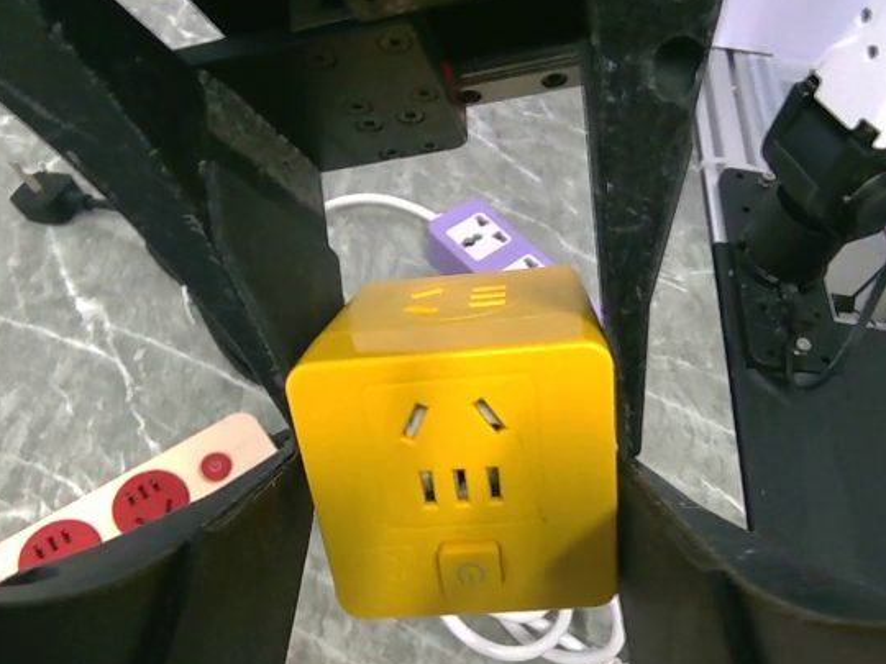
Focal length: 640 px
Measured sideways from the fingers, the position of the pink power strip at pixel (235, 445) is 5.2 inches left.
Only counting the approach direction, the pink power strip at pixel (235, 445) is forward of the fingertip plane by 4.5 inches.
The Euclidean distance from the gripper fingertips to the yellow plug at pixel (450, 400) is 1.5 inches.
